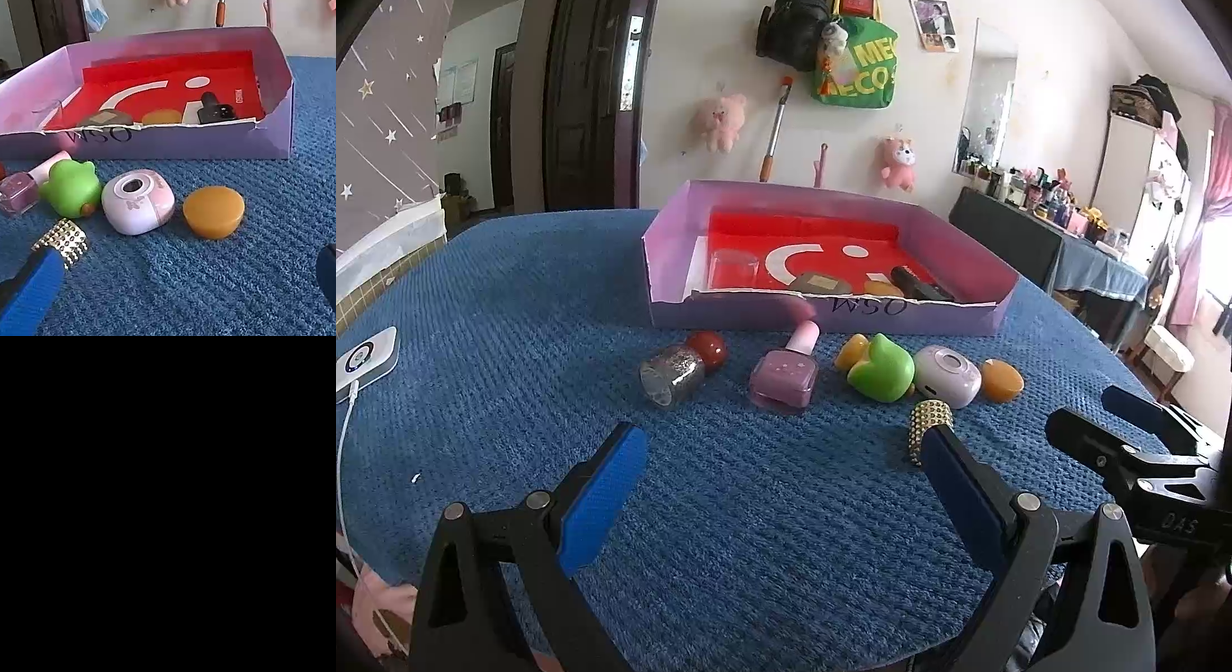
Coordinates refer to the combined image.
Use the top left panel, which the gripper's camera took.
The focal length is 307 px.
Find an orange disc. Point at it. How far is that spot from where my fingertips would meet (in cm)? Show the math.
Where the fingertips would meet: pixel (191, 244), depth: about 12.9 cm
Orange disc: pixel (214, 213), depth: about 18.1 cm
Forward = object depth - fingertip depth = 18.1 - 12.9 = 5.2 cm
Right of the fingertips: about 1.4 cm
Down from the fingertips: about -0.5 cm
Distance = sqrt(forward^2 + right^2 + down^2) = sqrt(5.2^2 + 1.4^2 + (-0.5)^2) = 5.4 cm
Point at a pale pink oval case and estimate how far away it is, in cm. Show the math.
Position in the image: (139, 205)
Opposite edges: (106, 215), (170, 187)
Size in pixels = sqrt((170 - 106)^2 + (215 - 187)^2) = 70 px
Physical size: about 4.5 cm
Distance = focal length * physical size / size in pixels = 307 * 4.5 / 70 = 19.7 cm
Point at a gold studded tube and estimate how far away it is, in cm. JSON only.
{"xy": [62, 242], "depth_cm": 16.4}
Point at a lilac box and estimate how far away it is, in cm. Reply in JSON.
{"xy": [139, 143], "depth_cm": 24.7}
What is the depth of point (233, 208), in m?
0.18
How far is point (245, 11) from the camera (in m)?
1.26
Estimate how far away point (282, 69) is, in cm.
25.8
